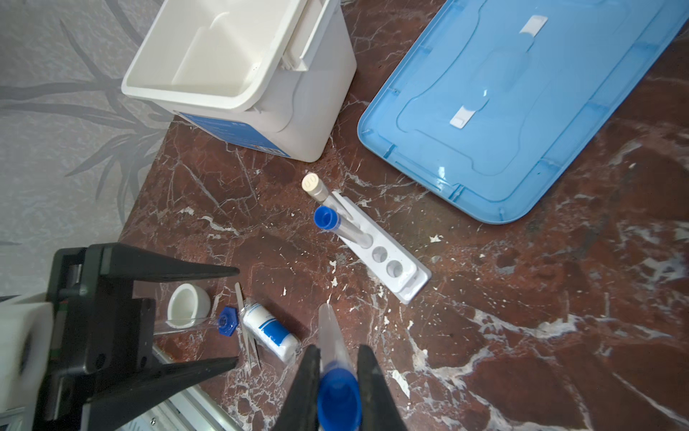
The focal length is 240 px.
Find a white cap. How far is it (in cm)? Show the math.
Position in the image: (314, 187)
Edge pixels: (304, 176), (326, 197)
Size in the image = √((326 − 304)² + (197 − 176)²) = 30 px
True size ≈ 2.4 cm
Distance from the camera = focal length × true size ÷ size in the image = 240 × 2.4 ÷ 30 = 19.2 cm
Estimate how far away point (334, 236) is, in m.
0.36
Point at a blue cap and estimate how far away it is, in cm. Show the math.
Position in the image: (326, 217)
Edge pixels: (314, 213), (338, 224)
Size in the image = √((338 − 314)² + (224 − 213)²) = 26 px
True size ≈ 1.9 cm
Distance from the camera = focal length × true size ÷ size in the image = 240 × 1.9 ÷ 26 = 17.5 cm
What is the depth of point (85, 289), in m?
0.15
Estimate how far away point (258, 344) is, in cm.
36.1
